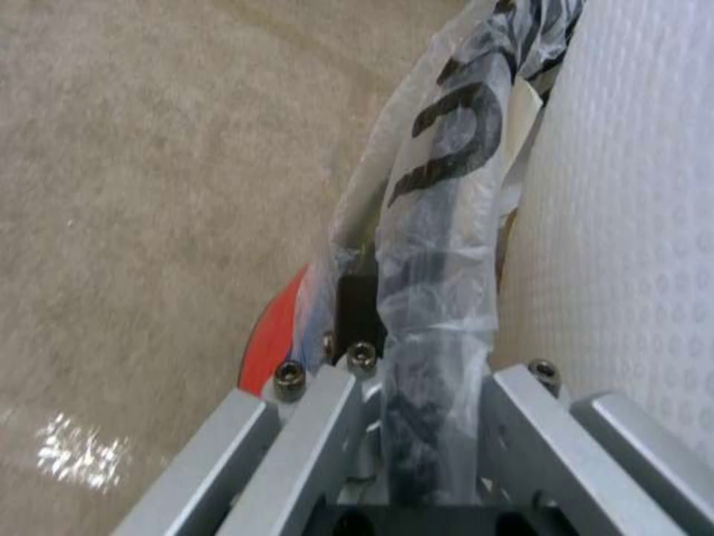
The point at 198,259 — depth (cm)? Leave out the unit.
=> 46.3
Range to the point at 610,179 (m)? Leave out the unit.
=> 0.110
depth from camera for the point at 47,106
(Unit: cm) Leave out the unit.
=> 48.3
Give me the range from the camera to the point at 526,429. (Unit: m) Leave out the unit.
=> 0.075
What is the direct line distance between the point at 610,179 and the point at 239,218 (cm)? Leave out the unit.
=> 46.2
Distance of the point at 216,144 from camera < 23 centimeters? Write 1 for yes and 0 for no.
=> 0
